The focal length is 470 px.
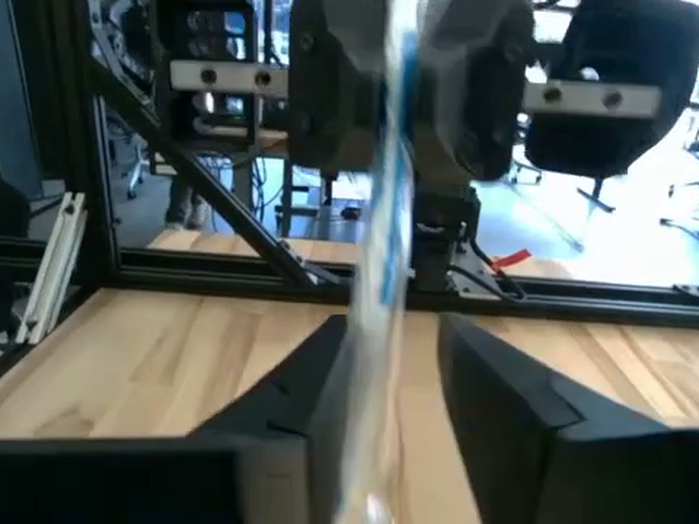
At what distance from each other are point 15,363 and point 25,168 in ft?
10.829

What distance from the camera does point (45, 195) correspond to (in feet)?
10.568

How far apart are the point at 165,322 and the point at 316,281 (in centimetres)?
15.7

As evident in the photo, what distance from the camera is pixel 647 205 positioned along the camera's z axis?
12.456 feet

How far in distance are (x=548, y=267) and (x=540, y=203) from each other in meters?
3.452

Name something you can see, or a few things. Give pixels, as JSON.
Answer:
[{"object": "wrapped brush", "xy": [374, 293]}]

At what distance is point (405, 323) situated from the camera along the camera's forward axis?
0.486m

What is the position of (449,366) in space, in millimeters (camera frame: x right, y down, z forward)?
(20, 21, 96)

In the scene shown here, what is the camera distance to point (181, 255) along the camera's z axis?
55.5 cm

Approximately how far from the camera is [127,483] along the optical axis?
0.035 meters

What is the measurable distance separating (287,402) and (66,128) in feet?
1.585

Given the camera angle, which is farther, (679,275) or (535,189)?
(535,189)

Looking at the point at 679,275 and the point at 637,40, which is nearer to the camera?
the point at 637,40

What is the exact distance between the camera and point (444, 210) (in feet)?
1.626

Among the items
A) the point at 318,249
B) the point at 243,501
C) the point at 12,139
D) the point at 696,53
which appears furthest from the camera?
the point at 12,139

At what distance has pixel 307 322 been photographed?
48.0cm

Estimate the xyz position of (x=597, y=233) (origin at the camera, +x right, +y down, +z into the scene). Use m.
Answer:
(1.710, -0.196, 3.221)

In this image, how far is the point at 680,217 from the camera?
3564 mm
